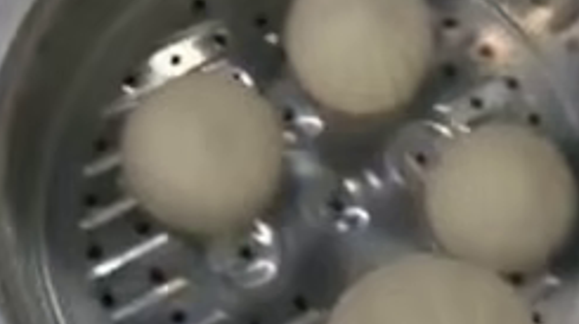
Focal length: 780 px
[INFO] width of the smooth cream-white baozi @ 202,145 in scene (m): 0.073
